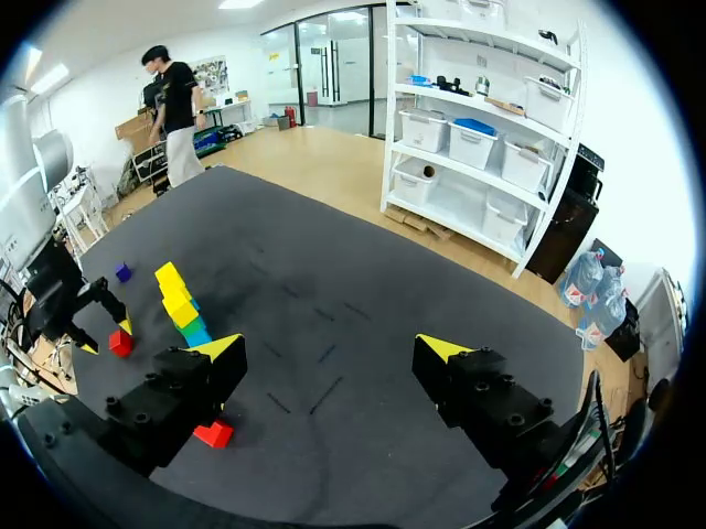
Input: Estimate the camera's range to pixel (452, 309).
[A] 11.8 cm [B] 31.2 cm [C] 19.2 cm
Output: B
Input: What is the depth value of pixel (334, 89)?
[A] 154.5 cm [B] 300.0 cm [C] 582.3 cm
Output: B
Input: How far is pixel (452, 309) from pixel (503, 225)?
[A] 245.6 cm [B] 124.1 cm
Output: B
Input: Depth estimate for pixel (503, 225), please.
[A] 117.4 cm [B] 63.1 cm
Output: A
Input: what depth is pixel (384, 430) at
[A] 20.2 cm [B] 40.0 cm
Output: A
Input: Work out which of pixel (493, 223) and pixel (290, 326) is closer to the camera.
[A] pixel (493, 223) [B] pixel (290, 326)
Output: B
